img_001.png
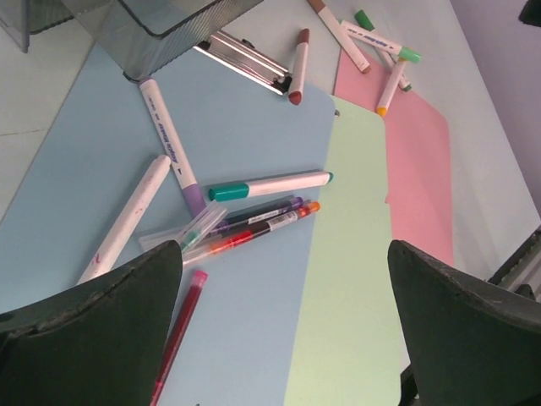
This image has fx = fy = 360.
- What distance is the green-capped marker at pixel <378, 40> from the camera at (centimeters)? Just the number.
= 45.0
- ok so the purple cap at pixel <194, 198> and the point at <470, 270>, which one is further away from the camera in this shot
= point at <470, 270>
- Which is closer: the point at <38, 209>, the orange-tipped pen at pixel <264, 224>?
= point at <38, 209>
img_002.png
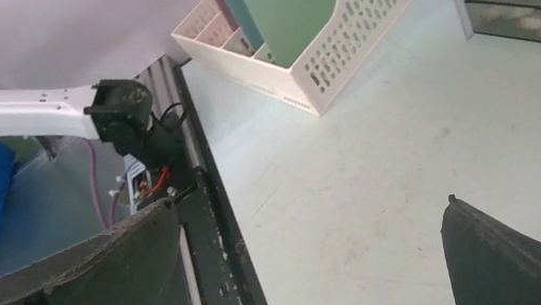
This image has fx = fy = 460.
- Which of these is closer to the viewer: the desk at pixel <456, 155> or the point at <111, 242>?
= point at <111, 242>
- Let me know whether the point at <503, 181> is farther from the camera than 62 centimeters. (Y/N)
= N
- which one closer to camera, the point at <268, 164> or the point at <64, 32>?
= point at <268, 164>
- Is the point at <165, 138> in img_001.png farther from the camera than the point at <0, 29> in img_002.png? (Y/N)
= N
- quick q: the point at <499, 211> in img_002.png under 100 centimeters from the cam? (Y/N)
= Y
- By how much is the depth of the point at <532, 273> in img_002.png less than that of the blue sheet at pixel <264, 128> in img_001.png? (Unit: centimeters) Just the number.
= 24.9
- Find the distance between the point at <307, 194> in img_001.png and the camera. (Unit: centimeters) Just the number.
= 33.9
